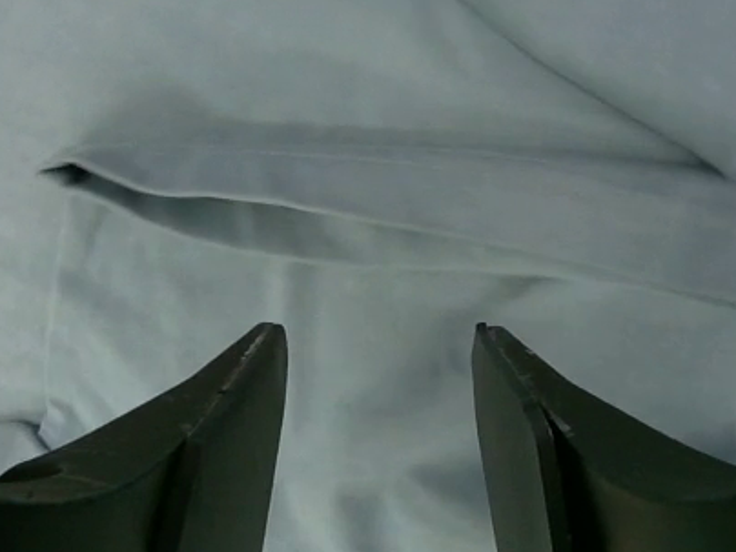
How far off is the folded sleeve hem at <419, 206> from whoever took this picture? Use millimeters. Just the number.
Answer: 194
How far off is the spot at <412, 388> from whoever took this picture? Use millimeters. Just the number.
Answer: 215
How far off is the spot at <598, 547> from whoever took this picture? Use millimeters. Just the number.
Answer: 65
